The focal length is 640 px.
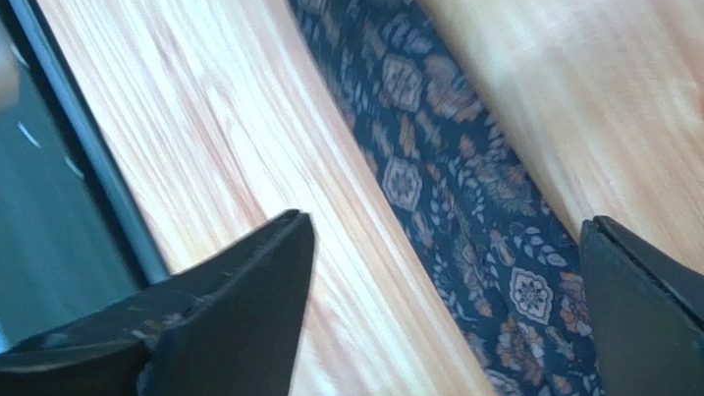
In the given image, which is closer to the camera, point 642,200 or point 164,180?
point 642,200

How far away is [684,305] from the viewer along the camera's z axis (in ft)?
0.280

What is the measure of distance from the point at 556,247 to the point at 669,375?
5.31 inches

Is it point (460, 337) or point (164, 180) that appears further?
point (164, 180)

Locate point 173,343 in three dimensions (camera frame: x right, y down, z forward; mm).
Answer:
(-22, 18, 85)

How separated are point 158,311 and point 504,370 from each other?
6.79 inches

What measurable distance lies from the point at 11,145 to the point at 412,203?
25.4cm

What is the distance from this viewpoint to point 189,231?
1.061ft

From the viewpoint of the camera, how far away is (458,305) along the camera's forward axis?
24.3cm

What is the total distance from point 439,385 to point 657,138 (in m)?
0.133

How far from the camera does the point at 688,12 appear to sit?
18.9 centimetres

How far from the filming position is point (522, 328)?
0.750ft

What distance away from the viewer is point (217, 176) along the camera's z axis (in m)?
0.309

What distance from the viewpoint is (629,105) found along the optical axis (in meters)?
0.204

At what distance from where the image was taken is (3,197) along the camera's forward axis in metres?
0.395

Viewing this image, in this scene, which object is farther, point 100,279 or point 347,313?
point 100,279

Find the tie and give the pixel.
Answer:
(445, 148)

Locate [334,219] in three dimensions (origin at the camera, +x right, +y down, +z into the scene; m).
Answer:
(-0.006, 0.009, 0.277)
